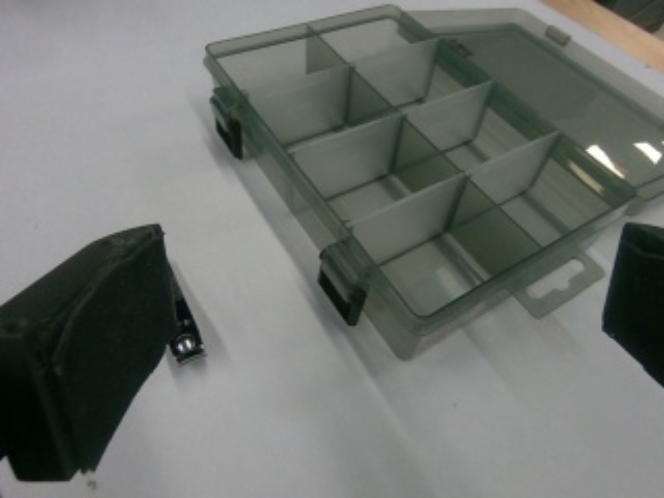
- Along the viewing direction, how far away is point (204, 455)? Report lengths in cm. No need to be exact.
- Approx. 16 centimetres.
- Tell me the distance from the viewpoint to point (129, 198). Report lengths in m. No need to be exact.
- Approx. 0.24 metres.
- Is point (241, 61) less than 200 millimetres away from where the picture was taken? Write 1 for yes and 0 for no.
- 0
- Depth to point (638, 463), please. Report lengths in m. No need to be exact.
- Approx. 0.17 metres.
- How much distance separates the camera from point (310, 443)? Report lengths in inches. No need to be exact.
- Approx. 7 inches.
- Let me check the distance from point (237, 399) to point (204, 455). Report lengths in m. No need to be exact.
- Approx. 0.02 metres.
